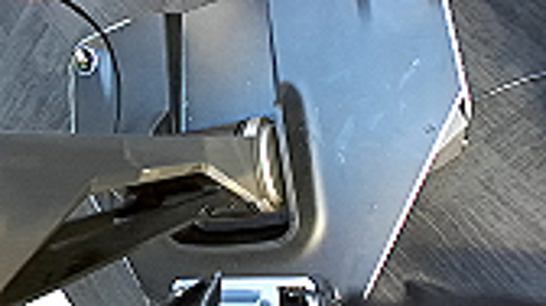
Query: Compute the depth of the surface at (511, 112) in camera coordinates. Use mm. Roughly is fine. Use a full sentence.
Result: The surface at (511, 112) lies at roughly 596 mm from the camera.
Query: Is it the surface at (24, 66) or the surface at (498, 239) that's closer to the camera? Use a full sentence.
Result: In the depth comparison of the surface at (24, 66) and the surface at (498, 239), the closer one is the surface at (498, 239).
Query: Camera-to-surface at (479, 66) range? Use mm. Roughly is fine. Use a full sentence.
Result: The surface at (479, 66) appears at a camera distance of 621 mm.
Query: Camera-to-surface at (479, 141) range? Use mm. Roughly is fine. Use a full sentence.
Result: The surface at (479, 141) sits 616 mm from the camera.
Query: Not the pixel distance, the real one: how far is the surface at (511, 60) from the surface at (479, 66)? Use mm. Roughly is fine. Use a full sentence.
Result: The surface at (511, 60) and the surface at (479, 66) sit about 59 mm from each other.
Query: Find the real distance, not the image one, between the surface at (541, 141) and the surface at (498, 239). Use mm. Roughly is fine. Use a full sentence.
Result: The surface at (541, 141) and the surface at (498, 239) sit about 219 mm from each other.
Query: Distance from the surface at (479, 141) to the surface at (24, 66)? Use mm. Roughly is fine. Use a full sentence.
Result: The Euclidean distance from the surface at (24, 66) to the surface at (479, 141) measures 1429 mm.
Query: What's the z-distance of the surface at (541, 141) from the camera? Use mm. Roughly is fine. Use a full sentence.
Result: The camera's distance to the surface at (541, 141) comes out to 578 mm.
